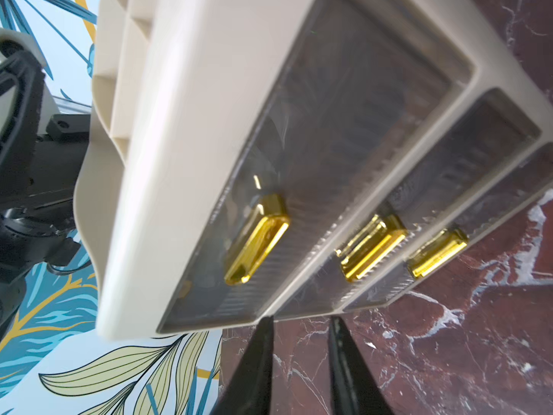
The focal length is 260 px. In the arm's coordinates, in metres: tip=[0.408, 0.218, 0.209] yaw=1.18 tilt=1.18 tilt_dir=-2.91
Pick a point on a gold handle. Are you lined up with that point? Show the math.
Gold handle: pixel (268, 221)
Spot straight below the gripper: (506, 312)
Gap right in the image ≈ 0.002 m
Gap up in the image ≈ 0.035 m
Image right, in the arm's axes = (cos(yaw), sin(yaw)) = (cos(1.18), sin(1.18)) = (0.381, 0.925)
Image up, in the arm's axes = (-sin(yaw), cos(yaw)) = (-0.925, 0.381)
Move = gap right · image right + gap up · image up = 0.002 · (0.381, 0.925) + 0.035 · (-0.925, 0.381) = (-0.032, 0.015) m
Goal = tip + move = (0.408, 0.218) + (-0.032, 0.015) = (0.376, 0.233) m
Distance to move = √((-0.032)² + 0.015²) = 0.035 m
Lined up (within 0.02 m)? 0.035 ≥ 0.02, so no
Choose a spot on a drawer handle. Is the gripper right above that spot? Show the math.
Drawer handle: pixel (380, 236)
Spot straight below the gripper: (506, 312)
Gap right in the image ≈ -0.003 m
Gap up in the image ≈ 0.040 m
Image right, in the arm's axes = (cos(yaw), sin(yaw)) = (cos(1.18), sin(1.18)) = (0.381, 0.925)
Image up, in the arm's axes = (-sin(yaw), cos(yaw)) = (-0.925, 0.381)
Move = gap right · image right + gap up · image up = -0.003 · (0.381, 0.925) + 0.040 · (-0.925, 0.381) = (-0.038, 0.012) m
Goal = tip + move = (0.408, 0.218) + (-0.038, 0.012) = (0.370, 0.230) m
Distance to move = √((-0.038)² + 0.012²) = 0.040 m
Lined up (within 0.02 m)? 0.040 ≥ 0.02, so no
